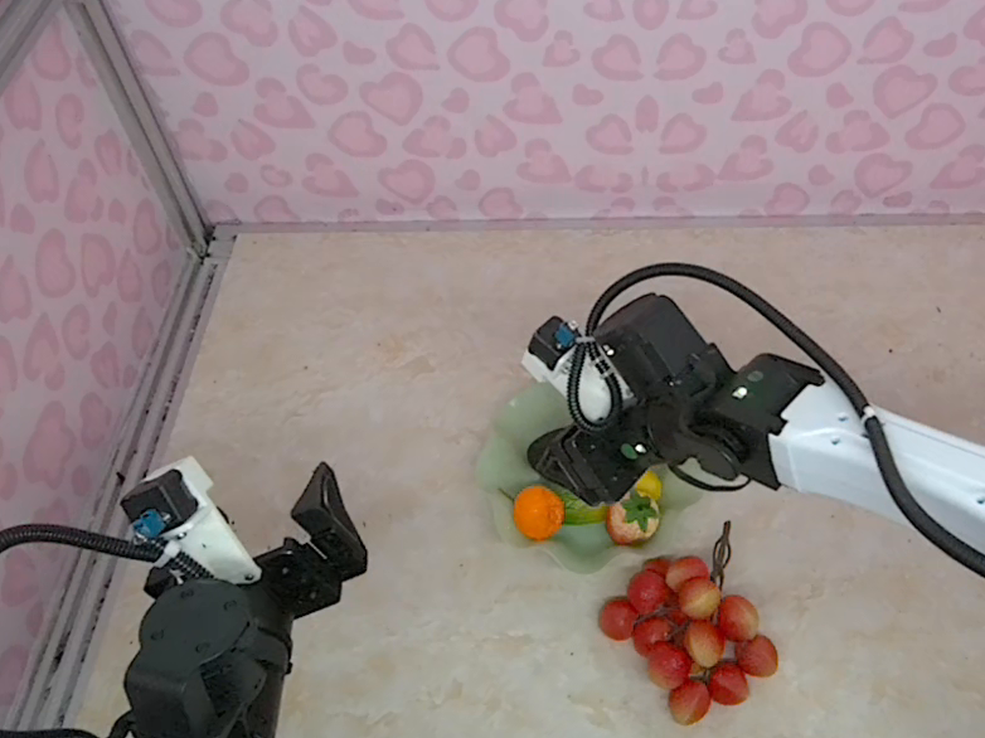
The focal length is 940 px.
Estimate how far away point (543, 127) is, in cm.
115.7
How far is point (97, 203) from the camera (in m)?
1.058
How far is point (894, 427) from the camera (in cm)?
57.1
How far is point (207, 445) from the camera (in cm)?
103.3
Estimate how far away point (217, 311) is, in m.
1.159
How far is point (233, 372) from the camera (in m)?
1.091
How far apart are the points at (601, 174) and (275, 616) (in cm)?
73.5
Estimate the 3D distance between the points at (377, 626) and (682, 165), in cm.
65.5
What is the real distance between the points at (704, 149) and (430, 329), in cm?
40.5
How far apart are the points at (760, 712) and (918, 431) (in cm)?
40.6
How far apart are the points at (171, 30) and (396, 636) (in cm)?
69.7
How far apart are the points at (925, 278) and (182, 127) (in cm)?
93.7
